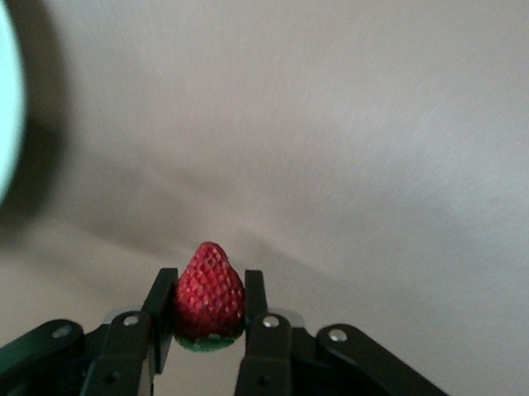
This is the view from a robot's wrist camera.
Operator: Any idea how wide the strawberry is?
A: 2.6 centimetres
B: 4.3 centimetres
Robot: A: 2.6 centimetres
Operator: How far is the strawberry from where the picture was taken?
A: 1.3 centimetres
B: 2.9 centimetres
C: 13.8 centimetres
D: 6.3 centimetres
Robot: C: 13.8 centimetres
